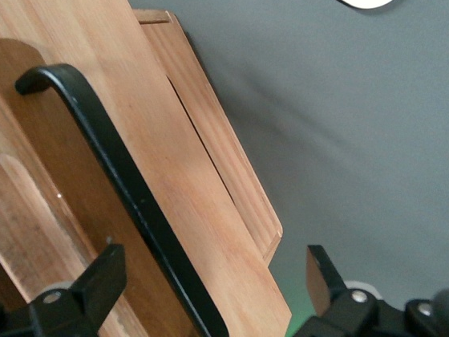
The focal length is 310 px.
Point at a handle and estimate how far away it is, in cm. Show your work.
Pixel: (82, 102)
Opposite edges: (37, 66), (209, 294)
Size in pixels = √((209 − 37)² + (294 − 66)²) = 286 px
Physical size ≈ 13.2 cm
Distance from the camera = focal length × physical size / size in pixels = 310 × 13.2 / 286 = 14.3 cm
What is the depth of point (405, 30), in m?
0.300
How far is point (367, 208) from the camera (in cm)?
38.3
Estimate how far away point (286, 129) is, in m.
0.390
